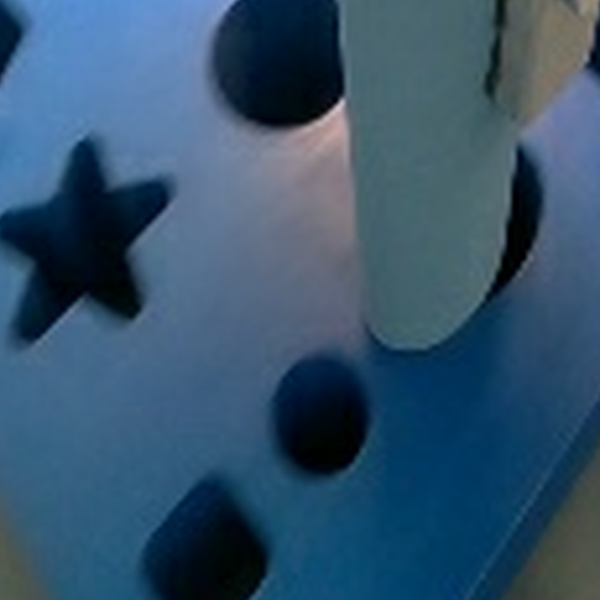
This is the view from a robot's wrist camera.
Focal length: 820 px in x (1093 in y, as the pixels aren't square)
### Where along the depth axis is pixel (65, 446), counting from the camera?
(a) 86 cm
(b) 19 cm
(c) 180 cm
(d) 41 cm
(b) 19 cm

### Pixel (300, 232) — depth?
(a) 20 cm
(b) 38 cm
(a) 20 cm

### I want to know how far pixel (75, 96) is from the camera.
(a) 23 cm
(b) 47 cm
(a) 23 cm

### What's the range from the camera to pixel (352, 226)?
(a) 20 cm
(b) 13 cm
(a) 20 cm

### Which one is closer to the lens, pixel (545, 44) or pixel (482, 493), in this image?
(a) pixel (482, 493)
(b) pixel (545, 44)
(b) pixel (545, 44)

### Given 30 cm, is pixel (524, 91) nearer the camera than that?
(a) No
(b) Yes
(b) Yes

